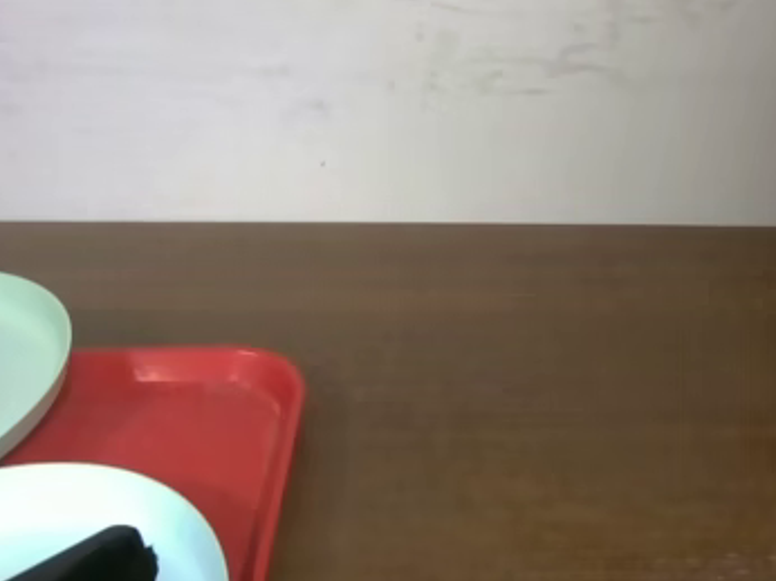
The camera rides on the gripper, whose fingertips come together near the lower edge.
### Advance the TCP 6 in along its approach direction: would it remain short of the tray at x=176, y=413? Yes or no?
yes

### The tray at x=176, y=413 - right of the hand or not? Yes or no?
no

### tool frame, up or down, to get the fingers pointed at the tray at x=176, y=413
down

